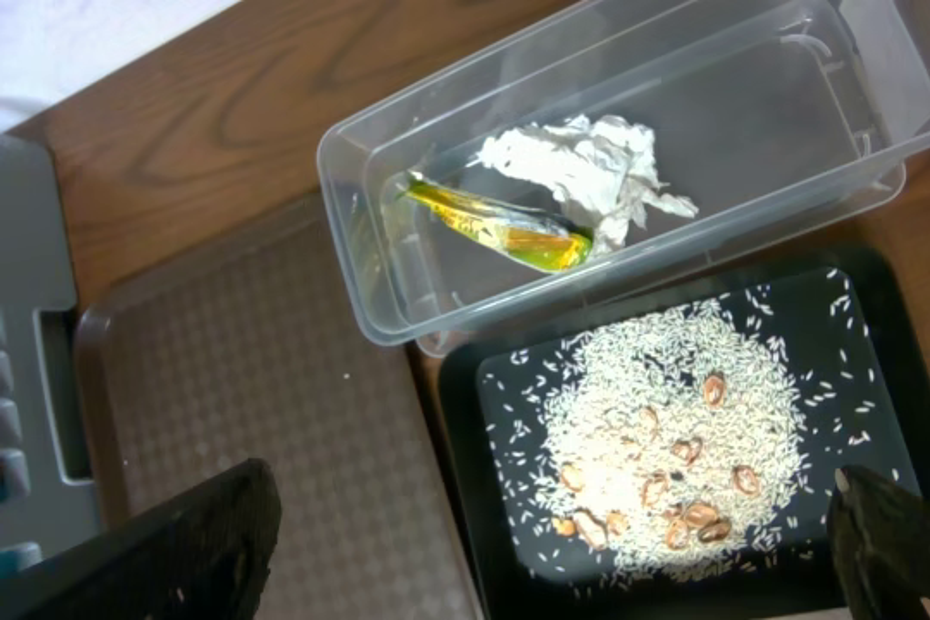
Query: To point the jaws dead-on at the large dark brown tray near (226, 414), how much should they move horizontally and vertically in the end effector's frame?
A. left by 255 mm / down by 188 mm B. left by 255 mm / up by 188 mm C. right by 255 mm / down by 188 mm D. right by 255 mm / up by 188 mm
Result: A
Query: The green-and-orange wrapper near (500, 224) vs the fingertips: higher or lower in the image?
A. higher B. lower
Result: A
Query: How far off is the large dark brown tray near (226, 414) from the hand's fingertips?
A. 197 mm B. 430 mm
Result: B
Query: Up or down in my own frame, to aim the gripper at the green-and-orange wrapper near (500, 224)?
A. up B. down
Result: B
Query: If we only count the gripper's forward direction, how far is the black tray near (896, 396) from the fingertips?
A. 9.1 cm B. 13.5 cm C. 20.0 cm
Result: C
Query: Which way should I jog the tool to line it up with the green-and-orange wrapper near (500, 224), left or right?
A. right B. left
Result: B
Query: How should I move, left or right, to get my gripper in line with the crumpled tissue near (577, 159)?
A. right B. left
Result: A
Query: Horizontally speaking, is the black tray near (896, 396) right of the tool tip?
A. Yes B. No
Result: A
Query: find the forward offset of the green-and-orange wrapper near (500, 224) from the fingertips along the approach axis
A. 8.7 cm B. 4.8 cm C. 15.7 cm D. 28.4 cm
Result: D
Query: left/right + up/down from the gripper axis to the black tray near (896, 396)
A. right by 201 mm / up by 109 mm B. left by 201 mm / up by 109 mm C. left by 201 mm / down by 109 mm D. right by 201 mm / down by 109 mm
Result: D
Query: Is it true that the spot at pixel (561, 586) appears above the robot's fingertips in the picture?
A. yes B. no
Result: B
